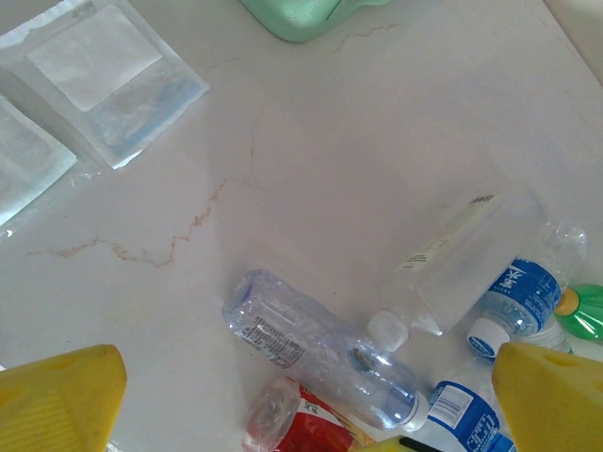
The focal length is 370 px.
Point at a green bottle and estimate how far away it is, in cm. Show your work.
Location: (578, 313)
Edges: (578, 286), (578, 337)
Apparent size = 337 - 286 = 51 px
Real size ≈ 5.5 cm
Depth = focal length * real size / apparent size = 370 * 5.5 / 51 = 39.9 cm
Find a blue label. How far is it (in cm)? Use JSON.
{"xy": [526, 282], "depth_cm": 33.2}
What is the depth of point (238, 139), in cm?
30.2
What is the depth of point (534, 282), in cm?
33.2
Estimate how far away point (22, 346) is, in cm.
23.5
